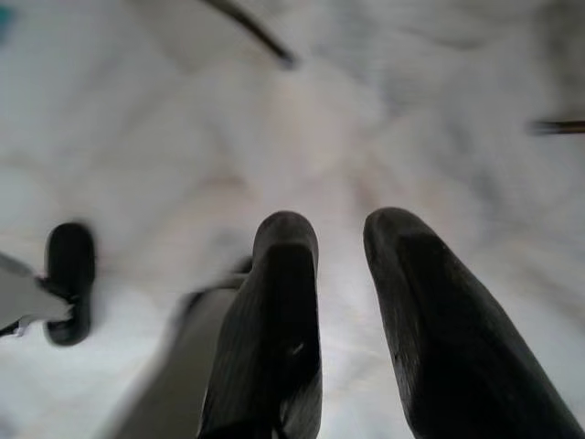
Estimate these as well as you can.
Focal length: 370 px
> What's the distance to the spot at x=92, y=266 from the camera position? Give it in centimeters. Format: JSON
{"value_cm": 58.6}
> the depth at the spot at x=26, y=277? Give it in centimeters. Format: JSON
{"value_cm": 47.0}
> How far is the spot at x=73, y=320 from me, looking through this camera? Give it in centimeters. Format: JSON
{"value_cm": 56.1}
> Is the gap between the camera and the spot at x=280, y=219 smaller than 5cm? Format: JSON
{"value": false}
> So how far away from us is the spot at x=275, y=221 in this picture? Give it in centimeters. Format: JSON
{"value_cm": 9.6}
